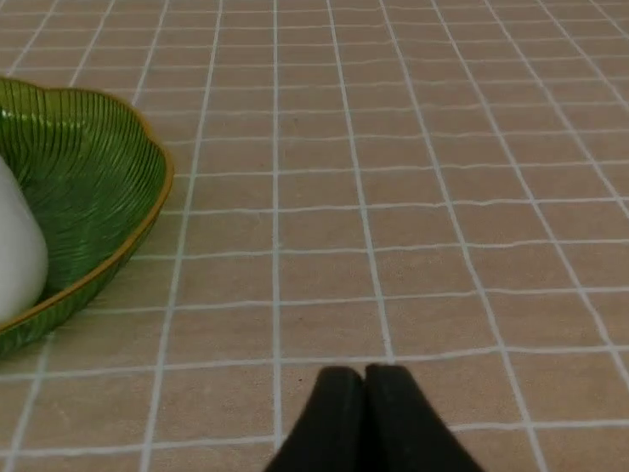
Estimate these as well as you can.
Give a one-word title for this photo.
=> Tabletop
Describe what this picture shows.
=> A green dish with a ribbed surface and a brownish rim holds a smooth white object at the left of a tan surface marked with a grid of pale lines, with dark gripper fingers at the bottom edge.
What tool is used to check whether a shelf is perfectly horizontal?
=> A spirit level
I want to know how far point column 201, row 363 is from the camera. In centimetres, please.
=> 32.6 cm.
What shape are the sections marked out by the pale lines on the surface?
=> Squares or rectangles
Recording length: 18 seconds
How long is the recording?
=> 18 seconds
